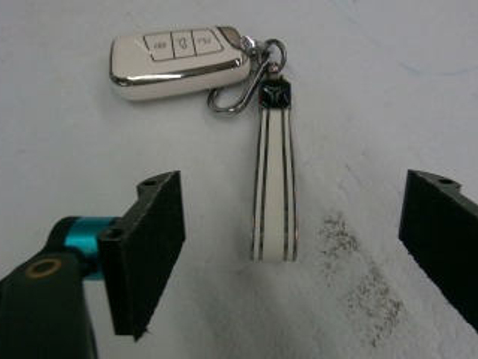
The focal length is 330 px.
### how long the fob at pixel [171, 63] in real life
I'd guess 2.5 in.

